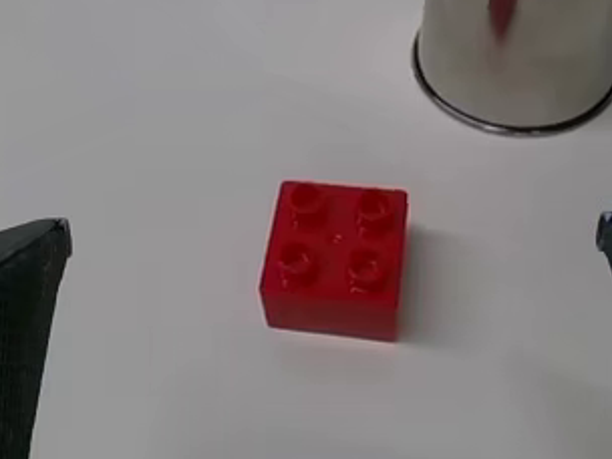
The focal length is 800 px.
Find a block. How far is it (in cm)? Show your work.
Pixel: (337, 262)
Opposite edges: (327, 332), (340, 184)
Apparent span = sqrt((340 - 327)^2 + (332 - 184)^2) = 149 px
Actual span: about 3.4 cm
Distance from the camera = focal length * actual span / apparent span = 800 * 3.4 / 149 = 18.3 cm
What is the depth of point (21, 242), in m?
0.090
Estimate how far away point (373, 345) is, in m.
0.181
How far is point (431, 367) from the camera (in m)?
0.174
